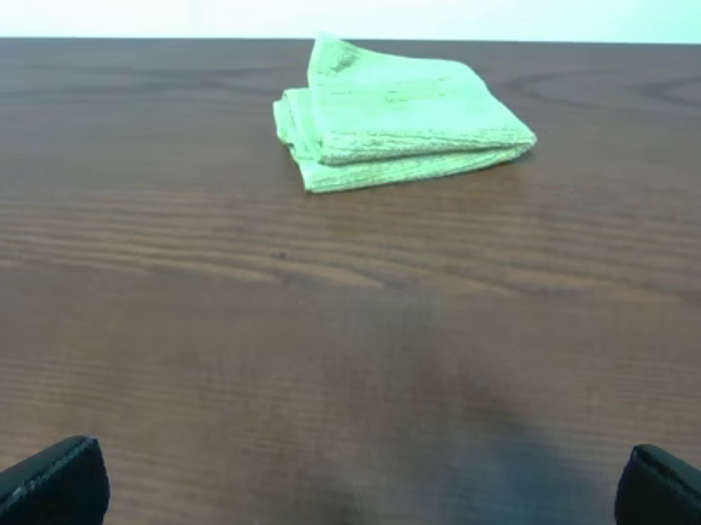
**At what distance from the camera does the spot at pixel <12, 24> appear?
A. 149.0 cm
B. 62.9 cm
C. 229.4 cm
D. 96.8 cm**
B. 62.9 cm

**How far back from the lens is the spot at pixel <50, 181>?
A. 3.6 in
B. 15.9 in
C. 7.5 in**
B. 15.9 in

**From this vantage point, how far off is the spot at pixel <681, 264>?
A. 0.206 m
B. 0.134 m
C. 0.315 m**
C. 0.315 m

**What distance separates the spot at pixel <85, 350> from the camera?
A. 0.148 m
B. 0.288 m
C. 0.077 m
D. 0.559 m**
B. 0.288 m

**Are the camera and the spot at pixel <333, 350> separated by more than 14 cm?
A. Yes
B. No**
A. Yes

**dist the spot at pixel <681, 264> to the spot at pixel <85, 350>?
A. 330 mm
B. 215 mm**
A. 330 mm

